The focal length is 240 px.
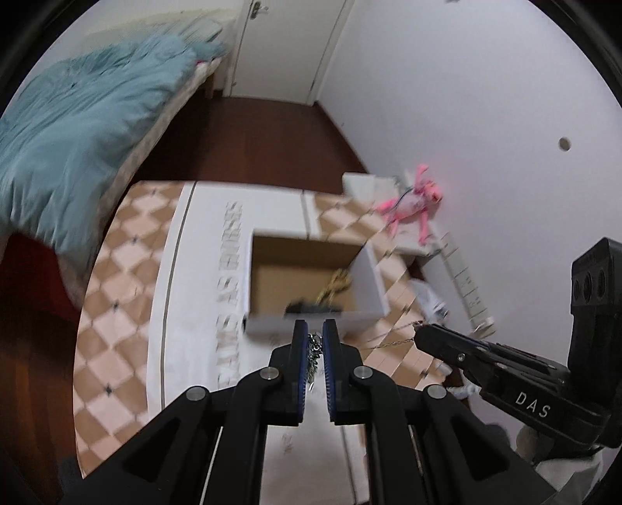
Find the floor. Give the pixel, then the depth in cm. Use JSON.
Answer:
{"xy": [253, 140], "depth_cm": 140.9}

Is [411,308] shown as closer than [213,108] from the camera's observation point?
Yes

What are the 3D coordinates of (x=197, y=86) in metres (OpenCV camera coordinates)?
(-0.633, -0.974, 0.923)

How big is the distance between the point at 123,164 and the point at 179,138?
1086 millimetres

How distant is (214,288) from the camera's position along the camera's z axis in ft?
1.058

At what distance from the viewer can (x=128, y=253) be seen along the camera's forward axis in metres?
0.299

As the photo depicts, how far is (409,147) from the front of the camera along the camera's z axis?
3.360 feet

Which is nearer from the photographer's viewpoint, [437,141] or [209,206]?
[209,206]

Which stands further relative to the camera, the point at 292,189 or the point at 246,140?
the point at 246,140

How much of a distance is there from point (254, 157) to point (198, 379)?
4.337ft

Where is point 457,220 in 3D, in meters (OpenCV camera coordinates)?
(0.579, -0.174, 0.818)

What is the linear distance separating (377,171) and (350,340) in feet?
4.012

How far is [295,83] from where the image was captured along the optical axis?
1.869 m

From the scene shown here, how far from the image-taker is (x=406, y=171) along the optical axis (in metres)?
1.045

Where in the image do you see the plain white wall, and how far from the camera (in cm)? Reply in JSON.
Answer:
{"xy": [467, 97], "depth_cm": 64.1}

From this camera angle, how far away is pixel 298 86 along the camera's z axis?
6.235ft

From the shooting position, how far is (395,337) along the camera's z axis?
365mm

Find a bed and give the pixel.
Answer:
[97, 128]

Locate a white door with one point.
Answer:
(288, 47)

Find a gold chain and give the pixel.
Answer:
(336,286)

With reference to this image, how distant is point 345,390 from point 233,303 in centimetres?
27.5

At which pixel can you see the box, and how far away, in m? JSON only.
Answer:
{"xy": [373, 282], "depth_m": 0.334}

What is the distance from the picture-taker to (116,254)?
0.289m
